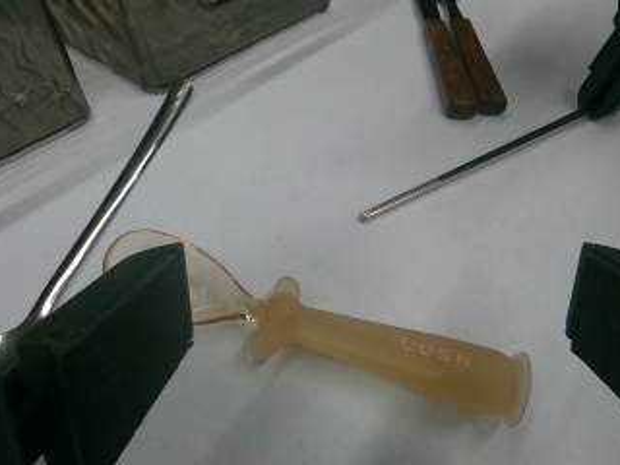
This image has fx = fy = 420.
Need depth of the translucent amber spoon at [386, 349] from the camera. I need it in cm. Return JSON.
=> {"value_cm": 12}
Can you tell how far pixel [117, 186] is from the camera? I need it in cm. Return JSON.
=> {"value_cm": 17}
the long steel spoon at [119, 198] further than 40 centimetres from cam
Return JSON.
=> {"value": false}
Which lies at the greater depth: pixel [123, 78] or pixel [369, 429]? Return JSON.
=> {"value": "pixel [123, 78]"}
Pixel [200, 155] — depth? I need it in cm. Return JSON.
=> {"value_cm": 19}
